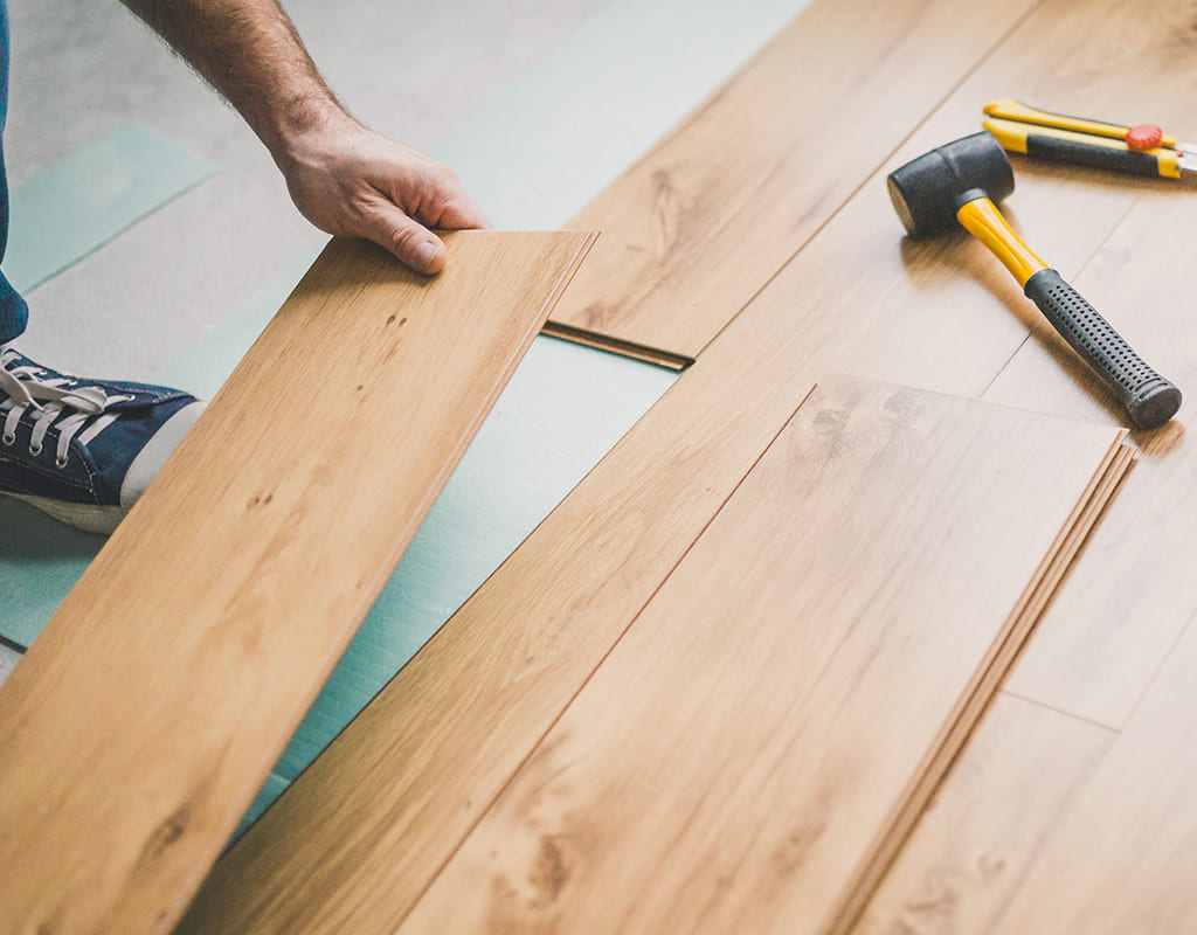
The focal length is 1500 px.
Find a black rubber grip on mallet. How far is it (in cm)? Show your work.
Position in the image: (1105, 350)
Endpoints: (1033, 276), (1168, 418)
Apparent span = sqrt((1168 - 1033)^2 + (418 - 276)^2) = 196 px
Physical span ≈ 14.0 cm
Depth = focal length * physical span / apparent span = 1500 * 14.0 / 196 = 107.1 cm
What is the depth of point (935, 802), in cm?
92.0
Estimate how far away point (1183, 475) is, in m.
1.032
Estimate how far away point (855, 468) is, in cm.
106.5
